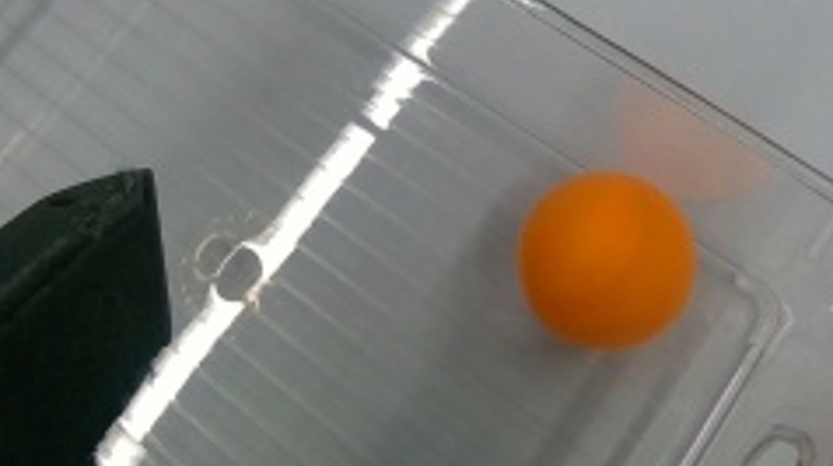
Question: What's the grasp width for the orange ball, in cm?
Answer: 3.9 centimeters

Question: What is the depth value of the orange ball, in cm?
Answer: 16.0 centimeters

